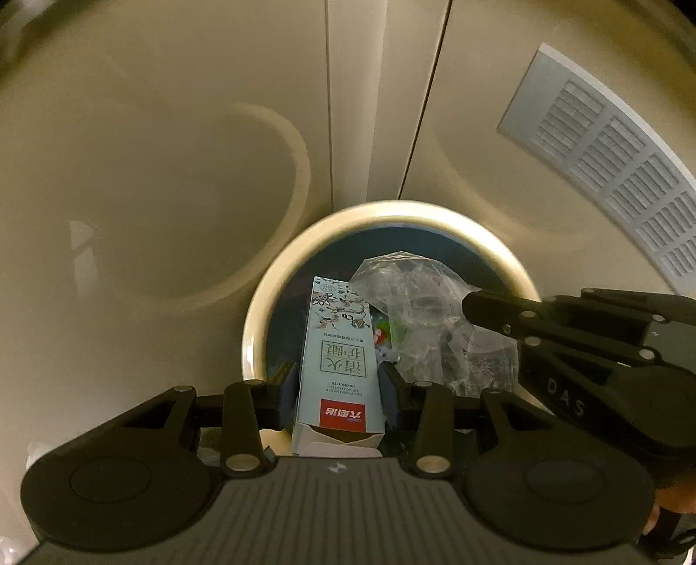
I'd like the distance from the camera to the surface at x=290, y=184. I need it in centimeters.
24.1 cm
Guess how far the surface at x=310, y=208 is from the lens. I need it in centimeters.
30.3 cm
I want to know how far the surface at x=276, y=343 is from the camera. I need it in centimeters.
28.3 cm
